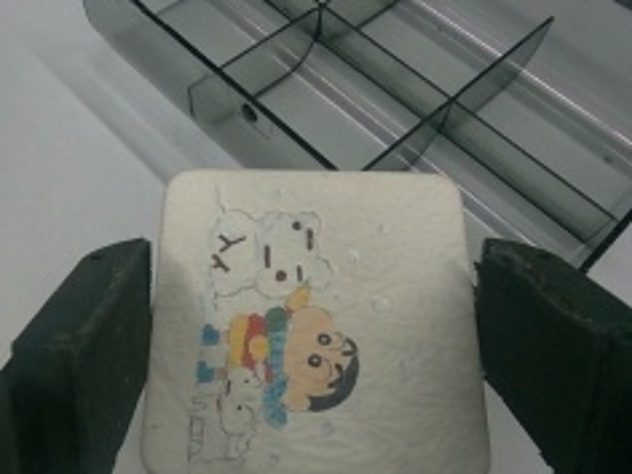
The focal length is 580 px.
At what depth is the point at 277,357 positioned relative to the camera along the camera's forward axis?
3.41 inches

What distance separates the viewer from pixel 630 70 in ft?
0.791

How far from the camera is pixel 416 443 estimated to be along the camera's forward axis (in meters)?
0.084

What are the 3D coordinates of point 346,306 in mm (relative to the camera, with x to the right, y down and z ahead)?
(5, 11, 90)

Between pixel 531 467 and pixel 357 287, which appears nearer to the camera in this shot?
pixel 357 287

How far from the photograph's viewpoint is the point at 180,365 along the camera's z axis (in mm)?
85

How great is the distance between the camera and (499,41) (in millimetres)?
242

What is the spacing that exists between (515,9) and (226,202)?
0.676ft

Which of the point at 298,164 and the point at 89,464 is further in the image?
the point at 298,164

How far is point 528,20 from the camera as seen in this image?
0.250 metres

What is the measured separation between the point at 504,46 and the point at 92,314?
217 millimetres

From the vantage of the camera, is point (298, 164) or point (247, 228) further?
point (298, 164)

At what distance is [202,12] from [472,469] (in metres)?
0.205

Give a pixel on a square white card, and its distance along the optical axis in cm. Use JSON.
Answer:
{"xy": [314, 328], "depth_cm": 8.9}

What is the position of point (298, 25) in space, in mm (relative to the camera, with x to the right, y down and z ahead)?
(-6, -74, 204)

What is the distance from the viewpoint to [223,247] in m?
0.093

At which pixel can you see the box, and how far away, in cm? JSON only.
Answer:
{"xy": [448, 73], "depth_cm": 23.1}

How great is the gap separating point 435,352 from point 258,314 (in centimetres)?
2.7

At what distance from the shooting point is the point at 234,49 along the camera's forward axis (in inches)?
8.84
